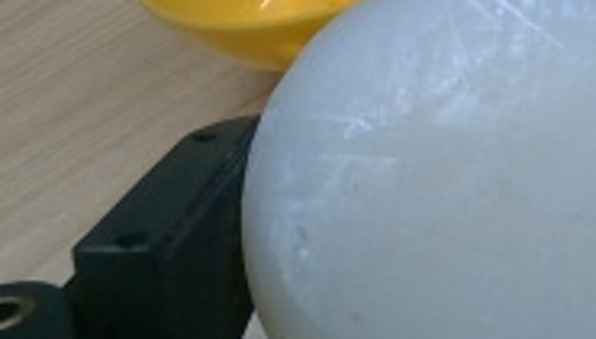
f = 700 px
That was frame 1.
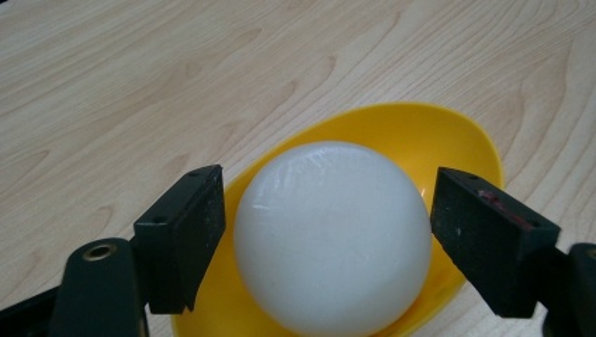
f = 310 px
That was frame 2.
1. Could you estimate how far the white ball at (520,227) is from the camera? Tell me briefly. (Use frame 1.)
Close to 7.1 cm.
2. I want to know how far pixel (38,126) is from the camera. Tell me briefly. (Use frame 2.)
I'd estimate 20.2 cm.
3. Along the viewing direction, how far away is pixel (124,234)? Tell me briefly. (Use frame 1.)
I'd say 7.3 cm.
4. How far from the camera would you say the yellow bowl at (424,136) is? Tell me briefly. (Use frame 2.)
The depth is 12.7 cm.
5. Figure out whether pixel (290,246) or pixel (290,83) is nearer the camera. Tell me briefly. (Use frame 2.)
The nearer one is pixel (290,246).
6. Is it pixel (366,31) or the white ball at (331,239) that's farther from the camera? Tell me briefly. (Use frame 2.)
Pixel (366,31) sits farther back.
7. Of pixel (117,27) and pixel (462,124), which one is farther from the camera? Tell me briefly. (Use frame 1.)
Pixel (117,27) is farther.
